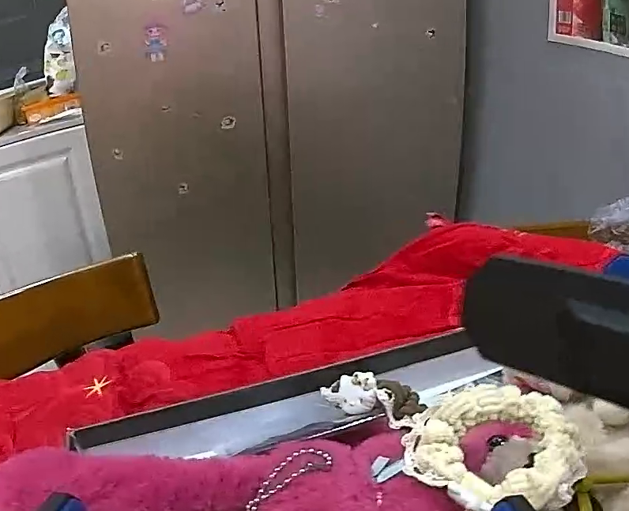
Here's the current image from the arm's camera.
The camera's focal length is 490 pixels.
Taking depth into account, what's the distance between the point at 273,494 and the point at 268,31?
Best guess: 99.0 cm.
If I'm looking through this camera, how far away is the point at 184,390?
I'd estimate 28.6 cm.
Checking: how far is the point at 445,197 from my camera right now?
About 125.8 cm.
How far is the point at 61,351 located from the point at 475,503?
Best guess: 42.3 cm.
How much distance separates the camera from the point at 348,433?
Close to 20.5 cm.
